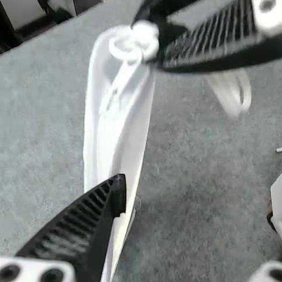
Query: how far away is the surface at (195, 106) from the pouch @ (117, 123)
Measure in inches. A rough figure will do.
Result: 10 in
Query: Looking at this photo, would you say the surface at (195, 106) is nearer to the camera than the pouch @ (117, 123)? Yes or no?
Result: No
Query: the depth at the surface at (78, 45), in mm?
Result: 497 mm
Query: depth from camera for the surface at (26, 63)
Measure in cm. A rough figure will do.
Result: 48 cm
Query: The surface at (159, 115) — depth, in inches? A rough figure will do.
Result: 16 in
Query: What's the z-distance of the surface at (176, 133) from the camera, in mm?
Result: 378 mm
